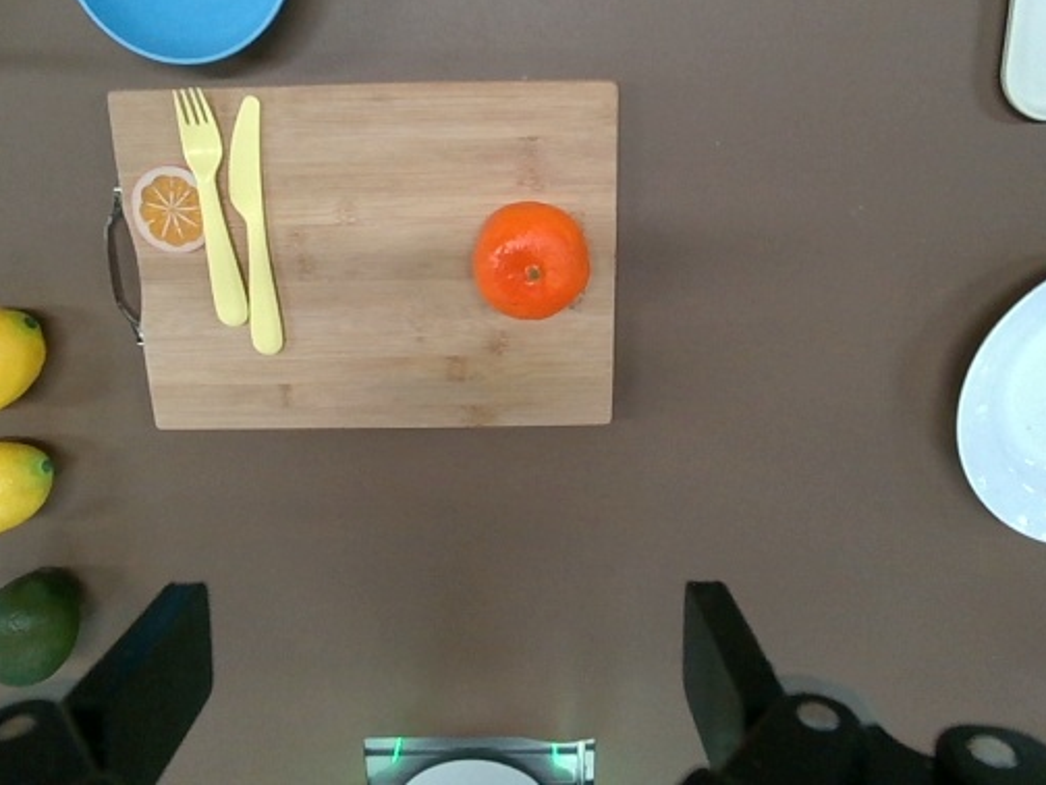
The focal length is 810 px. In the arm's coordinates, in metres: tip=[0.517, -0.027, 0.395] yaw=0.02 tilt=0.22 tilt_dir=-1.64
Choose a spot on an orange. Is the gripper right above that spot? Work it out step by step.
Orange: pixel (528, 260)
Going straight down, the gripper lands at: (493, 227)
Gap right in the image ≈ 0.021 m
Gap up in the image ≈ -0.016 m
Image right, in the arm's axes = (cos(yaw), sin(yaw)) = (cos(0.02), sin(0.02)) = (1.000, 0.020)
Image up, in the arm's axes = (-sin(yaw), cos(yaw)) = (-0.020, 1.000)
Move = gap right × image right + gap up × image up = 0.021 × (1.000, 0.020) + (-0.016) × (-0.020, 1.000) = (0.021, -0.016) m
Target = tip + move = (0.517, -0.027) + (0.021, -0.016) = (0.538, -0.043) m
Length of the move = √(0.021² + (-0.016)²) = 0.026 m
Lined up (within 0.02 m)? 0.026 ≥ 0.02, so no
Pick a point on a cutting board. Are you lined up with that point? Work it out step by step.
Cutting board: pixel (384, 177)
Going straight down, the gripper lands at: (493, 227)
Gap right in the image ≈ -0.072 m
Gap up in the image ≈ 0.025 m
Image right, in the arm's axes = (cos(yaw), sin(yaw)) = (cos(0.02), sin(0.02)) = (1.000, 0.020)
Image up, in the arm's axes = (-sin(yaw), cos(yaw)) = (-0.020, 1.000)
Move = gap right × image right + gap up × image up = -0.072 × (1.000, 0.020) + 0.025 × (-0.020, 1.000) = (-0.072, 0.024) m
Target = tip + move = (0.517, -0.027) + (-0.072, 0.024) = (0.445, -0.003) m
Length of the move = √((-0.072)² + 0.024²) = 0.076 m
Lined up (within 0.02 m)? 0.076 ≥ 0.02, so no
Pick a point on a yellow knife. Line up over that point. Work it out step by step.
Yellow knife: pixel (248, 156)
Going straight down, the gripper lands at: (493, 227)
Gap right in the image ≈ -0.159 m
Gap up in the image ≈ 0.041 m
Image right, in the arm's axes = (cos(yaw), sin(yaw)) = (cos(0.02), sin(0.02)) = (1.000, 0.020)
Image up, in the arm's axes = (-sin(yaw), cos(yaw)) = (-0.020, 1.000)
Move = gap right × image right + gap up × image up = -0.159 × (1.000, 0.020) + 0.041 × (-0.020, 1.000) = (-0.160, 0.038) m
Target = tip + move = (0.517, -0.027) + (-0.160, 0.038) = (0.357, 0.011) m
Length of the move = √((-0.160)² + 0.038²) = 0.164 m
Already lined up (within 0.02 m)? 0.164 ≥ 0.02, so no
